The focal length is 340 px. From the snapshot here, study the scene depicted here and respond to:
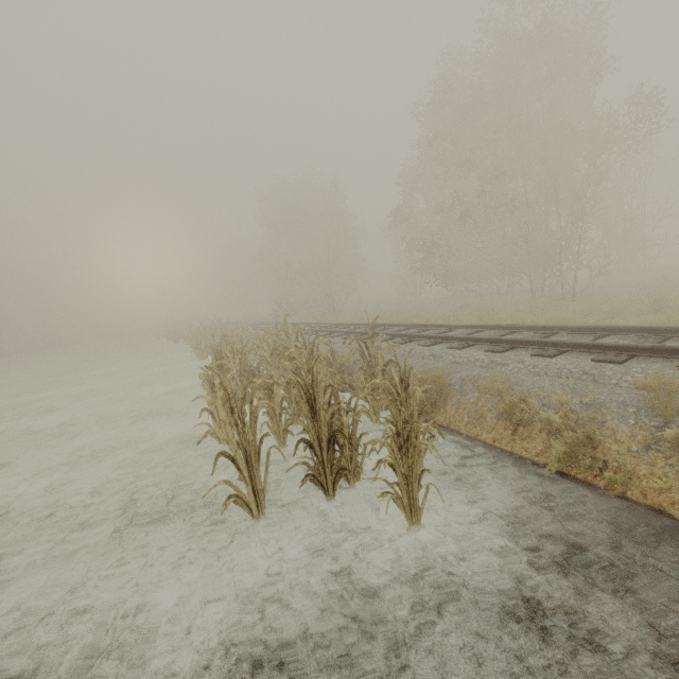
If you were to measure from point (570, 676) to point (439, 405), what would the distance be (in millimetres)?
3960

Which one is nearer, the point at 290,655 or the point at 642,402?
the point at 290,655

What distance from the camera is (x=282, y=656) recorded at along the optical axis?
2.53 m

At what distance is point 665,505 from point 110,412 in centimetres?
1239

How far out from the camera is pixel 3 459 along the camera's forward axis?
7527 millimetres

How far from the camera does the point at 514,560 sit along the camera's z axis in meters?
2.99

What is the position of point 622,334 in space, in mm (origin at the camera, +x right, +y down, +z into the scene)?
(5547, -94, 6660)

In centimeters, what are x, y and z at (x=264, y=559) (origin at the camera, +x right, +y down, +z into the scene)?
(-77, 228, 351)

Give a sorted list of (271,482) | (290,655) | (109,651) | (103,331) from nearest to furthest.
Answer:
(290,655) < (109,651) < (271,482) < (103,331)

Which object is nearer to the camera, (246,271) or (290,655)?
(290,655)

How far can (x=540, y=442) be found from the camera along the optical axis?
172 inches

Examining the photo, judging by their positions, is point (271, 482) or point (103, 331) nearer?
point (271, 482)

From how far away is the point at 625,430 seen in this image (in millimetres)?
3871

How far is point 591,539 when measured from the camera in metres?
3.04

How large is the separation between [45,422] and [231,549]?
10.0 metres

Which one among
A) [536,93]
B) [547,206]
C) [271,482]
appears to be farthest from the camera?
[536,93]

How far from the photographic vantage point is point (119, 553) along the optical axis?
3.95 m

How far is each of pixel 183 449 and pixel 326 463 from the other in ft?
13.3

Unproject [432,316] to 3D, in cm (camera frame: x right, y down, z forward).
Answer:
(458, -113, 1675)

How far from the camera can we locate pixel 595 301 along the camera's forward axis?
13922mm

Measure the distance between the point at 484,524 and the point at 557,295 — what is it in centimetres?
1694
